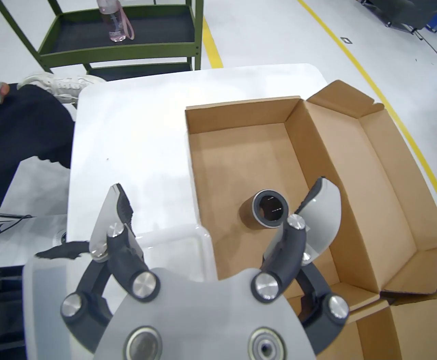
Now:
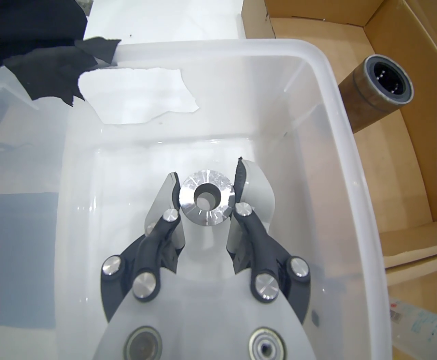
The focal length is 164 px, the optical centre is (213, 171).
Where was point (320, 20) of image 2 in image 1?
[248, 126]
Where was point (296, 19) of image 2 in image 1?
[229, 129]
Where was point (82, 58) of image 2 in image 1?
[79, 250]
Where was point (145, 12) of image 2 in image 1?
[117, 135]
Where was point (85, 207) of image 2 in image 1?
hidden
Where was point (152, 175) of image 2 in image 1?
hidden
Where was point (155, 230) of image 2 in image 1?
on the gripper
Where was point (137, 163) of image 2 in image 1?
hidden
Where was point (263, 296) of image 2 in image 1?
on the gripper
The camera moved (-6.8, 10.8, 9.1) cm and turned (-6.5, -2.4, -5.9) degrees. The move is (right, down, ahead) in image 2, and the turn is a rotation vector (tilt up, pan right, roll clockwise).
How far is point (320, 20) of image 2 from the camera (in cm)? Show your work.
In image 1: (248, 126)
Lens distortion: too large to triangulate
Depth by eye ≈ 22.5 cm
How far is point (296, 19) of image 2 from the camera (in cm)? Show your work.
In image 1: (229, 129)
Lens distortion: too large to triangulate
Depth by eye ≈ 22.3 cm
